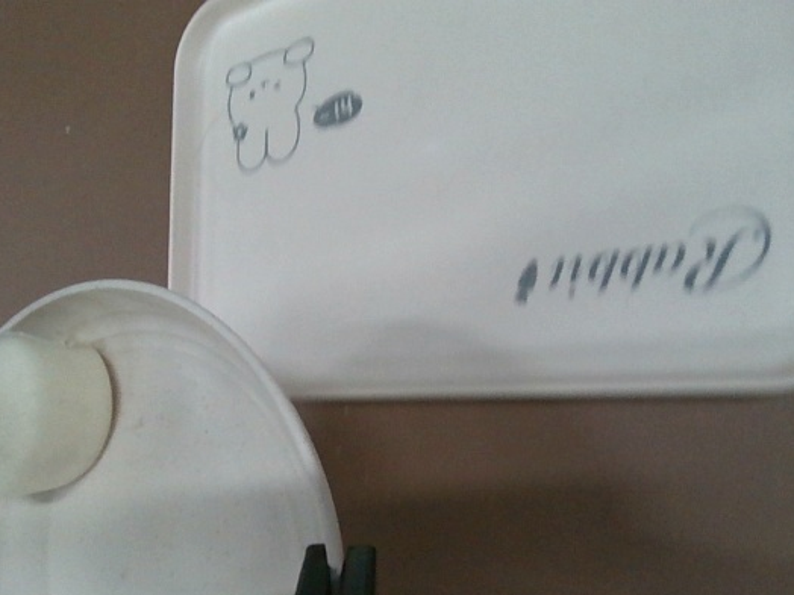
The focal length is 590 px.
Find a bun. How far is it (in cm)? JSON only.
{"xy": [25, 417], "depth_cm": 20.7}
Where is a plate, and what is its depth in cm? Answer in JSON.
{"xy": [120, 592], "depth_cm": 21.4}
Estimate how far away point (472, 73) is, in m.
0.247
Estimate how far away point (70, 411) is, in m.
0.214
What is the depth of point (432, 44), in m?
0.256
